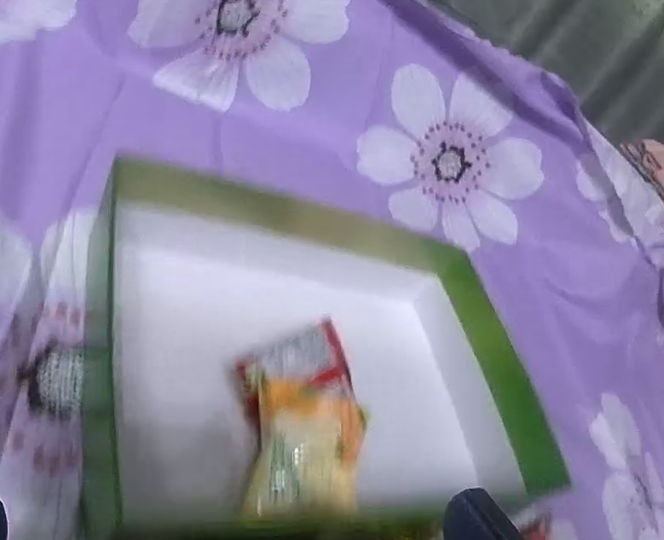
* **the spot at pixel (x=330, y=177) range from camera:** 20.8 inches
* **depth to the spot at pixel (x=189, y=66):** 20.2 inches
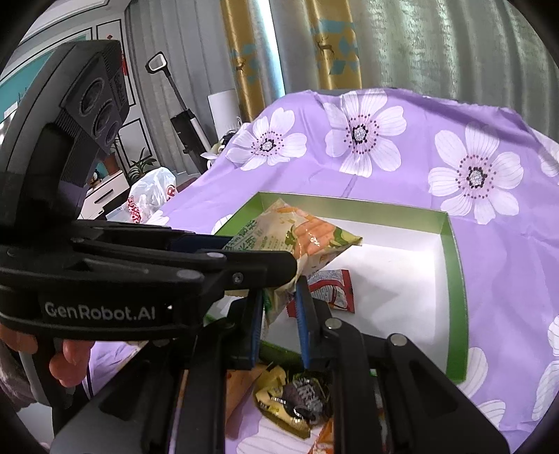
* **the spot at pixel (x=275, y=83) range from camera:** 35.4 inches
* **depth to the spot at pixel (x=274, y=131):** 24.2 inches
